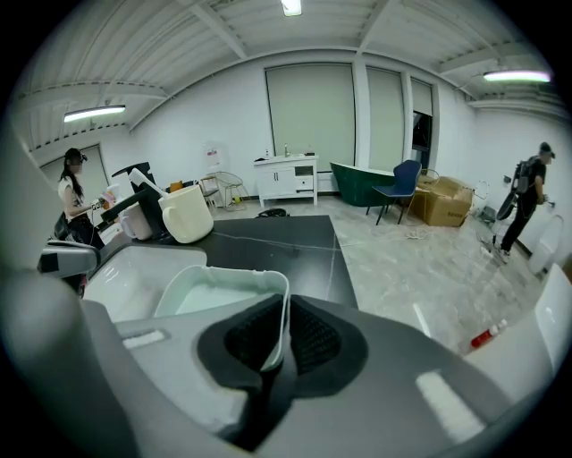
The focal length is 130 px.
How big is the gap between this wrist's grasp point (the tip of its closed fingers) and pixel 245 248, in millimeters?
116

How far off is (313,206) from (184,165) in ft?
9.700

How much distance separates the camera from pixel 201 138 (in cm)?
213.9

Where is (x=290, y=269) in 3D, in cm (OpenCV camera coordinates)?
(0.1, 5.0, 15.8)

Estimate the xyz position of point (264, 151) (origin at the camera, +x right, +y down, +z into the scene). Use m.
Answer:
(-0.444, -1.414, 2.265)

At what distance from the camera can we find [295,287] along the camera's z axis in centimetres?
13.7

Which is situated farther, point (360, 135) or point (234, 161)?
point (234, 161)

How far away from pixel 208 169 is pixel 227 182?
48.3 centimetres

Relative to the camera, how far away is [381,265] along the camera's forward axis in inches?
39.85

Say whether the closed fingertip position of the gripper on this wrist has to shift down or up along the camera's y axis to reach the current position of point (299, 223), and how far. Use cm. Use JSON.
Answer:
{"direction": "up", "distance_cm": 6.3}

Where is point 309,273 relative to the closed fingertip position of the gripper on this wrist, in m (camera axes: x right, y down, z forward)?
(0.031, -0.001, 0.044)

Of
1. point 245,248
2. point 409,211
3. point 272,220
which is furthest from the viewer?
point 409,211

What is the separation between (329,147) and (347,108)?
0.803 m

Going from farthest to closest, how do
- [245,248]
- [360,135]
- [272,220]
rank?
[360,135]
[272,220]
[245,248]

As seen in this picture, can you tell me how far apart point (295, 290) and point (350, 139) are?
284.0cm

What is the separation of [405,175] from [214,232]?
78.88 inches

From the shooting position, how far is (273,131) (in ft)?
7.085

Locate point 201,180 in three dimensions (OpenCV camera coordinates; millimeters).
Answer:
(-1687, -929, 2250)

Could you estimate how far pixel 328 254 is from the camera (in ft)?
0.566

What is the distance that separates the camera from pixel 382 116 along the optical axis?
173.7 cm

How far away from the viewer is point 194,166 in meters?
2.441

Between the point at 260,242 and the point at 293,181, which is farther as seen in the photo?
the point at 293,181

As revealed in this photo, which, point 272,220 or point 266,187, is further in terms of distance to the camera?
point 266,187

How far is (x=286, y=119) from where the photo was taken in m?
2.037

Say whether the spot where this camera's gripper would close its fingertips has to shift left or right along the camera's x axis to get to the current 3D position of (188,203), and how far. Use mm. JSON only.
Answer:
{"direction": "left", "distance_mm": 161}

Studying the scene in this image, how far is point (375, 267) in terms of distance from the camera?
1006mm

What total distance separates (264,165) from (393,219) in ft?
6.719
